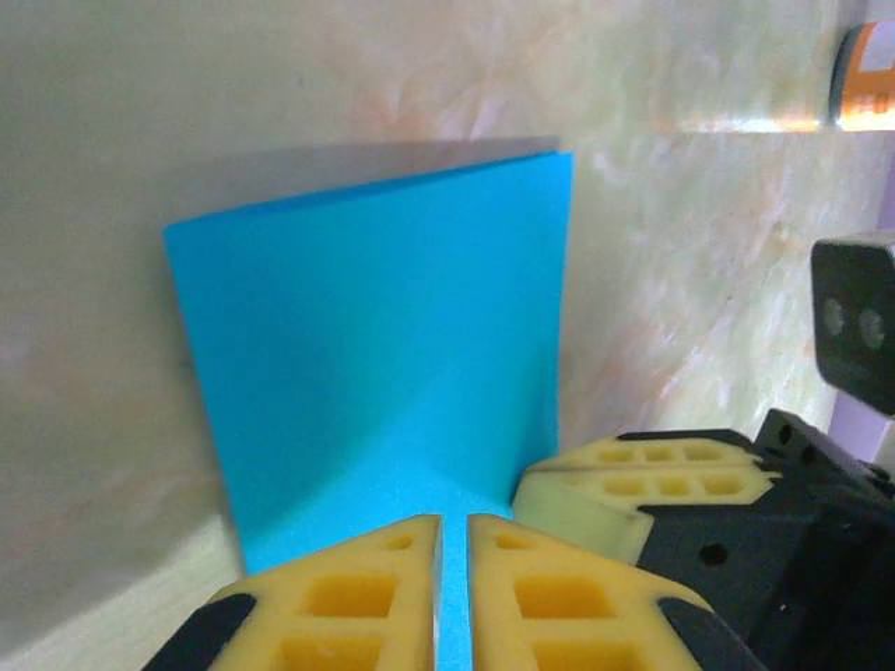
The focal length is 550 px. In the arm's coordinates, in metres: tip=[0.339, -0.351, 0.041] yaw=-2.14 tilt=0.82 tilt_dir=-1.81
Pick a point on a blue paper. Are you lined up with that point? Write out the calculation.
Blue paper: at (374, 322)
Spot straight below the gripper: (364, 455)
Error right in the image ≈ 0.002 m
Error up in the image ≈ 0.028 m
Image right, in the arm's axes = (cos(yaw), sin(yaw)) = (cos(-2.14), sin(-2.14)) = (-0.539, -0.842)
Image up, in the arm's axes = (-sin(yaw), cos(yaw)) = (0.842, -0.539)
Move = error right × image right + error up × image up = 0.002 × (-0.539, -0.842) + 0.028 × (0.842, -0.539) = (0.022, -0.017) m
New position = tip + move = (0.339, -0.351) + (0.022, -0.017) = (0.361, -0.368) m
Distance to move = √(0.022² + (-0.017)²) = 0.028 m
Lined up (within 0.02 m)? 0.028 ≥ 0.02, so no
